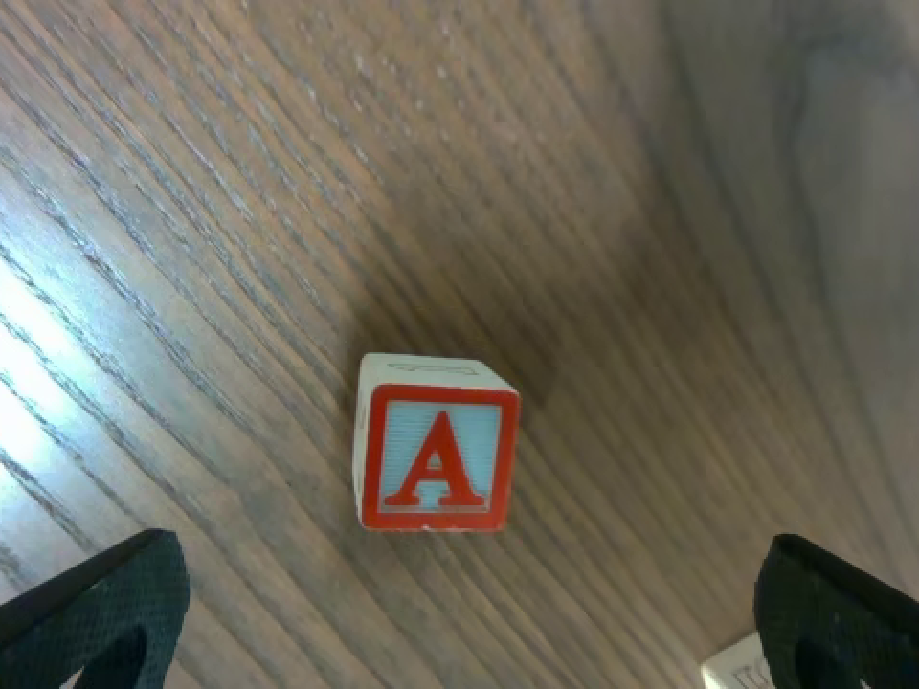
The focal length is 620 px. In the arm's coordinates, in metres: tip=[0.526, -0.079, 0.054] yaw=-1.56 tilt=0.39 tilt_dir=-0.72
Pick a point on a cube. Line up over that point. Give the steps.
Cube: pixel (437, 412)
Going straight down, the gripper lands at: (422, 492)
Error right in the picture ≈ 0.002 m
Error up in the picture ≈ 0.016 m
Picture right, in the arm's axes = (cos(yaw), sin(yaw)) = (cos(-1.56), sin(-1.56)) = (0.011, -1.000)
Picture up, in the arm's axes = (-sin(yaw), cos(yaw)) = (1.000, 0.011)
Move = error right · picture right + error up · picture up = 0.002 · (0.011, -1.000) + 0.016 · (1.000, 0.011) = (0.016, -0.002) m
New position = tip + move = (0.526, -0.079) + (0.016, -0.002) = (0.542, -0.081) m
Distance to move = √(0.016² + (-0.002)²) = 0.016 m
Lined up already (within 0.02 m)? 0.016 < 0.02, so yes
